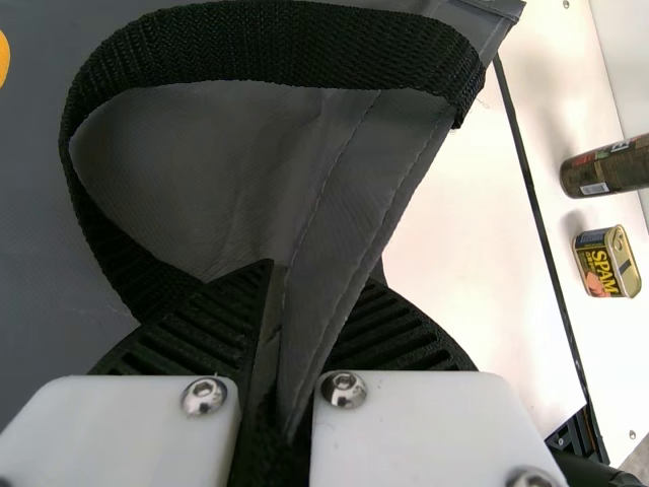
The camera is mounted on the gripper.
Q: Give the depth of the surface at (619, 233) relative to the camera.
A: 20.9 in.
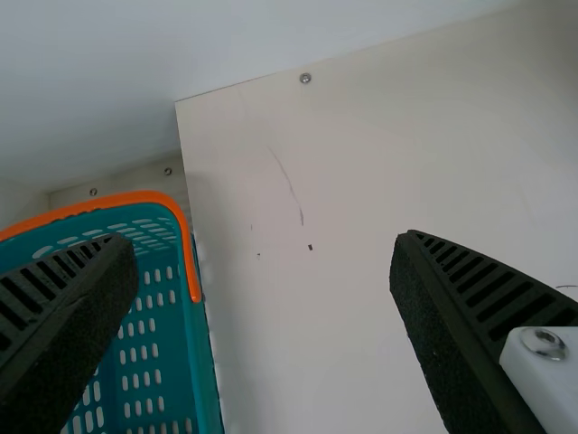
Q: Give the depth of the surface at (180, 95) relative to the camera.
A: 17.4 in.
